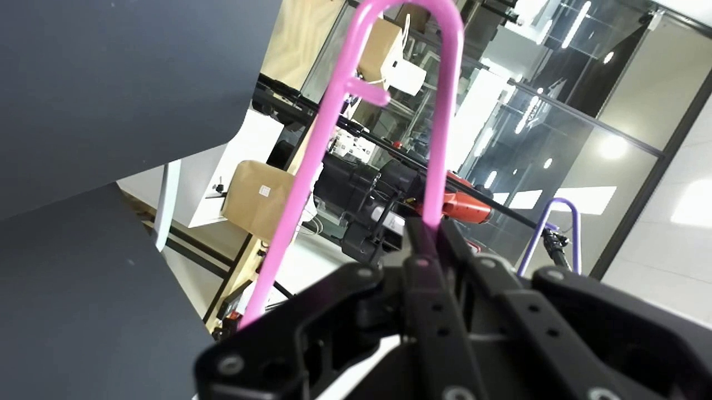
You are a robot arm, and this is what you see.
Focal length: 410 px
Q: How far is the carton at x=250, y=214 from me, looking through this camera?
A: 157.9 cm
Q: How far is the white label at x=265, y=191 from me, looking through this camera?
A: 153.9 cm
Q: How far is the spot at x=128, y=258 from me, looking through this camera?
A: 93.0 cm
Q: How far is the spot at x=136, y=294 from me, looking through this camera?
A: 91.0 cm
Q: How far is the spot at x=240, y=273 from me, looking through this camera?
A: 182.9 cm
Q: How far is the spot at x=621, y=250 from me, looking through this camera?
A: 300.6 cm
